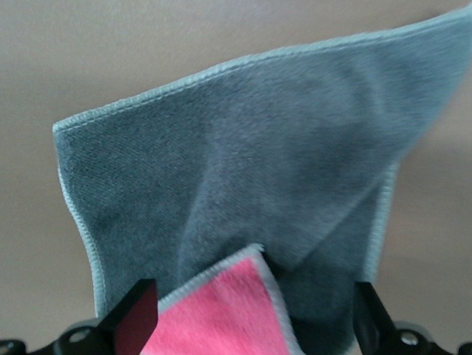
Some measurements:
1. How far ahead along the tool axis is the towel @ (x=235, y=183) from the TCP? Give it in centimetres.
2.6cm.
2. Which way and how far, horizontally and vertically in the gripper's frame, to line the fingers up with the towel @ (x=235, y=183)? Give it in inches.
0.5in left and 1.9in up.
